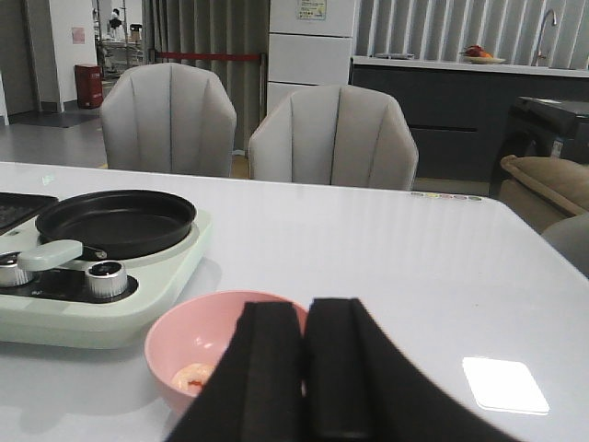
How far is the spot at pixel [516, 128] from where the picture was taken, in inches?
about 80 inches
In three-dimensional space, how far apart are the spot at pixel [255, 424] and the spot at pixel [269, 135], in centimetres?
about 126 centimetres
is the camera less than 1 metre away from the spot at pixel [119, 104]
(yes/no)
no
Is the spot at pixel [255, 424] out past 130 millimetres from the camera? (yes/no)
no
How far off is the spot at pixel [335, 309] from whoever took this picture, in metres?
about 0.11 metres
